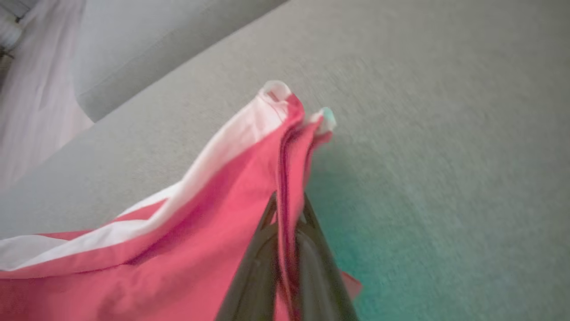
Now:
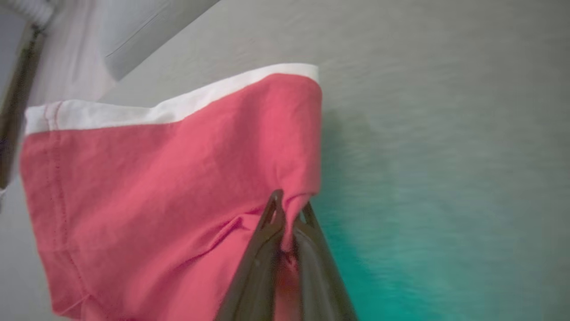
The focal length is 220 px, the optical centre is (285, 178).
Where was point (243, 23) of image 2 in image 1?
[215, 91]
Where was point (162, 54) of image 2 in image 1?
[140, 108]
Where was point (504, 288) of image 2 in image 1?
out of view
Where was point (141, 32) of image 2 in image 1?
[118, 75]
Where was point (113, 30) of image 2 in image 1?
[89, 71]
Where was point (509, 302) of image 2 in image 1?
out of view
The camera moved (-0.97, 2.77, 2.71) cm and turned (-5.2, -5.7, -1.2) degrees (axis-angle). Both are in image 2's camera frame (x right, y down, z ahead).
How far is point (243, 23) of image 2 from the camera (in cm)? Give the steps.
In image 1: (215, 91)
Lens distortion: small
Corrected for the turn = (215, 91) rotated by (5.2, 5.7, 1.2) degrees = (238, 68)
Parallax in y = 68 - 23 = 45 px
Pixels from centre = 68 - 178 = -110 px
Depth = (focal length * move down - pixels from centre * move ahead) / parallax = (220 * 2.77 - (-110) * 2.71) / 45 = (609.4 - (-298.1)) / 45 = 907.5 / 45 = 20.2 cm
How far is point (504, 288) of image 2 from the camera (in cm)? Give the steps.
In image 1: out of view, so can't triangulate
Depth: about 8.9 cm
